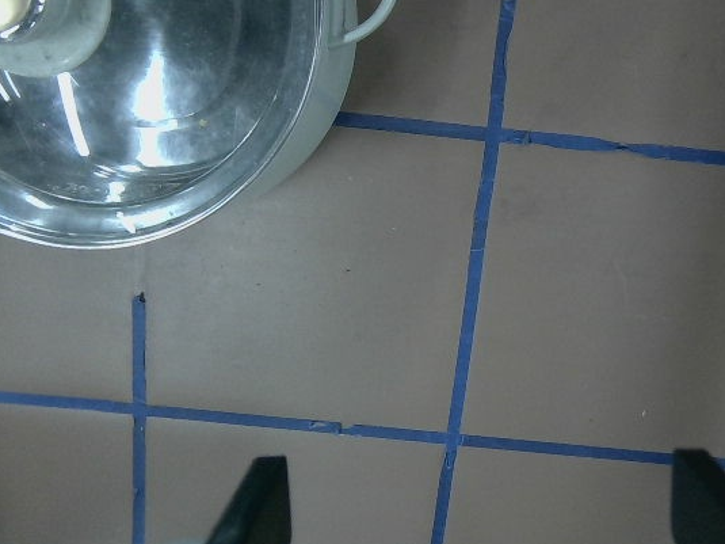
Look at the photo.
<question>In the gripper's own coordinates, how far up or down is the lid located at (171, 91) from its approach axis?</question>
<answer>up by 12.2 cm</answer>
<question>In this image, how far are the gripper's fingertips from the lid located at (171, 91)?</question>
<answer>31.7 cm</answer>
